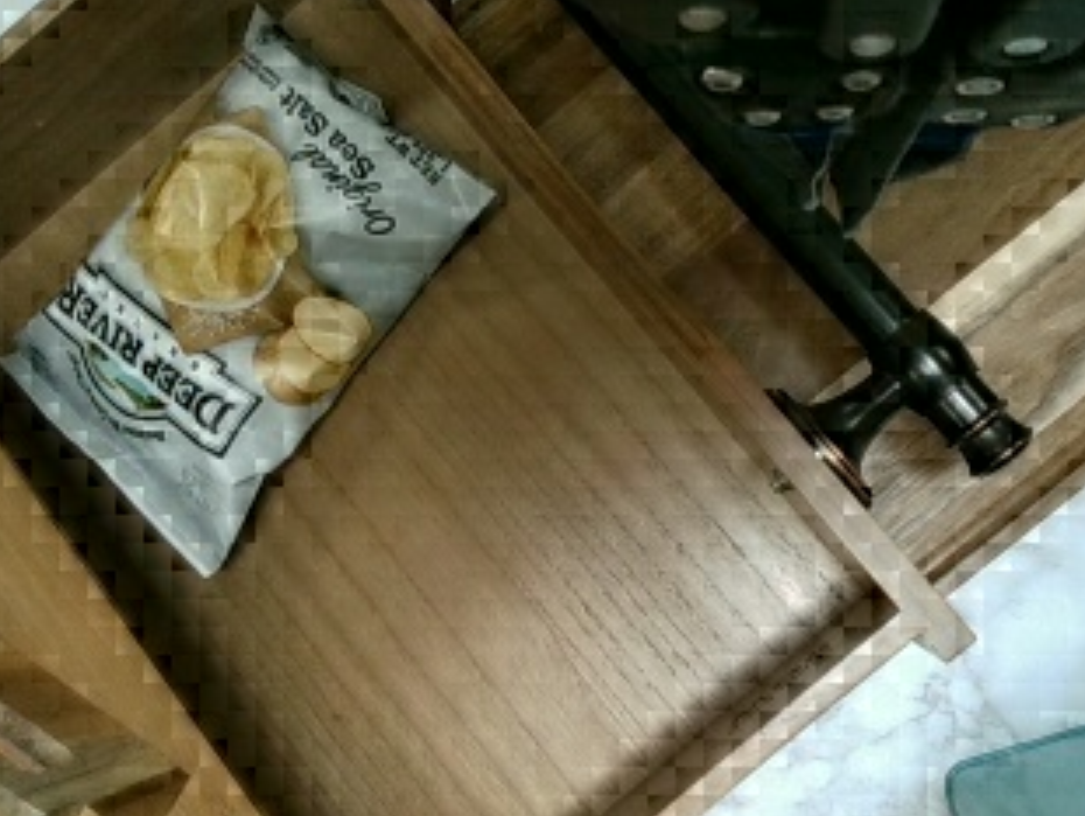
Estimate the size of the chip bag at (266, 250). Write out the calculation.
True size ≈ 17.4 cm
Endpoints: (106, 468), (376, 101)
Apparent size = √((376 - 106)² + (468 - 101)²) = 456 px
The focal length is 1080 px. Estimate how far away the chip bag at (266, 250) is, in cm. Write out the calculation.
Depth = focal length · true size / apparent size = 1080 · 17.4 / 456 = 41.2 cm
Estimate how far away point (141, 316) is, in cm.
40.6
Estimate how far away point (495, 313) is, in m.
0.430
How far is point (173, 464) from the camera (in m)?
0.404
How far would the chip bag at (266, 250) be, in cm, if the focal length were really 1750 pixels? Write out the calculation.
Depth = focal length · true size / apparent size = 1750 · 17.4 / 456 = 66.8 cm
